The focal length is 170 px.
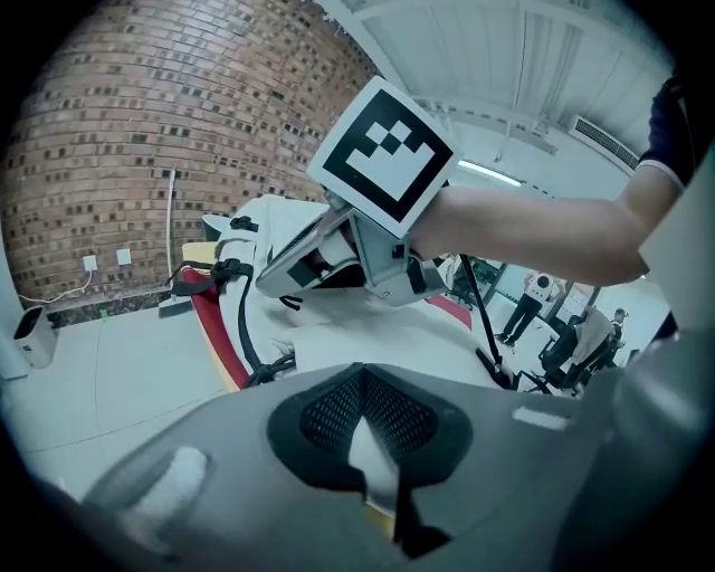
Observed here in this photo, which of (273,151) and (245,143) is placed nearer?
(245,143)

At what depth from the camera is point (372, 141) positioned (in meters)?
0.07

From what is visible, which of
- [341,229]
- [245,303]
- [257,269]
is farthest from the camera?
[257,269]

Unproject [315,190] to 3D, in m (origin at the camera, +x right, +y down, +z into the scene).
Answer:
(-0.394, -0.827, 1.373)

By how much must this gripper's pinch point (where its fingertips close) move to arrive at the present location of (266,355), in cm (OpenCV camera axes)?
(-9.4, 1.4, 2.7)

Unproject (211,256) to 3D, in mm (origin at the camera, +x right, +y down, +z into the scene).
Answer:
(-327, -58, 300)

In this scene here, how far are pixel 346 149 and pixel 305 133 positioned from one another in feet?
4.82

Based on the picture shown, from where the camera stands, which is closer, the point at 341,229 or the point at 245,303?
the point at 341,229

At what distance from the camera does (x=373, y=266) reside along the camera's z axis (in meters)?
0.11

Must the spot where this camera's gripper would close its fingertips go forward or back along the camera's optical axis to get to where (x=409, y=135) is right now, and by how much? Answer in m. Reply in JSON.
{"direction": "back", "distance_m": 0.043}

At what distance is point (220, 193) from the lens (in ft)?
2.67

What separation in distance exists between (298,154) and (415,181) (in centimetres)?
144.5

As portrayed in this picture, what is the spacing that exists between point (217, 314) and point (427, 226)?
9.15 inches

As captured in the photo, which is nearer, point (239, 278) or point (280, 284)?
point (280, 284)

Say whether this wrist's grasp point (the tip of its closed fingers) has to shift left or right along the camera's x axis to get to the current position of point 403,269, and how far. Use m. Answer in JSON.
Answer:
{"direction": "right", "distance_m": 0.023}

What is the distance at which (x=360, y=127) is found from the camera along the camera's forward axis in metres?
0.07

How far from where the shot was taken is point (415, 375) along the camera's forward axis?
0.09 metres

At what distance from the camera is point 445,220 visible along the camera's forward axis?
12.1 centimetres

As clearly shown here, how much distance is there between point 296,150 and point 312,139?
0.555 feet

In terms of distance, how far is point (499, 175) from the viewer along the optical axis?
6.844 ft

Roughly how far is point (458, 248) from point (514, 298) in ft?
13.10

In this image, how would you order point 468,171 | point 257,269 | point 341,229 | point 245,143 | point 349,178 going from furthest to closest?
point 468,171 → point 245,143 → point 257,269 → point 341,229 → point 349,178

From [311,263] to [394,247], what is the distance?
0.07 meters

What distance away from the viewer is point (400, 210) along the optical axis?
8.6cm

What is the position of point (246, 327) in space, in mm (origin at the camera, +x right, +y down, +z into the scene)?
(-114, 45, 148)

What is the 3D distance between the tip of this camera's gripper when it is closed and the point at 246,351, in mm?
113

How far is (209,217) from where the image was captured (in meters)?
0.67
